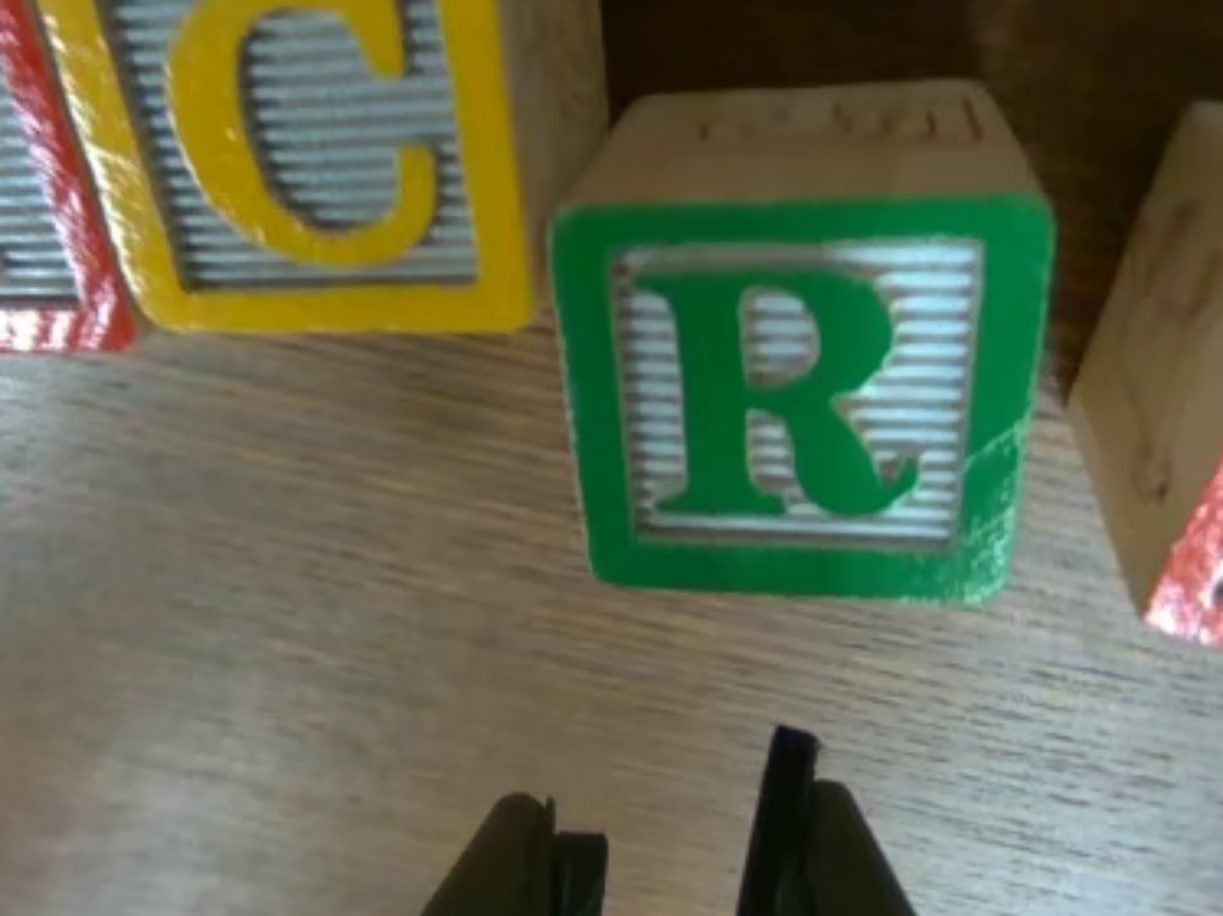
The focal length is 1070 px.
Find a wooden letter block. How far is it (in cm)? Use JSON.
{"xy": [331, 53], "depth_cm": 6.3}
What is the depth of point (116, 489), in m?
0.13
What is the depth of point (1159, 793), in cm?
12.2
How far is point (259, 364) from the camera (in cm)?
11.4
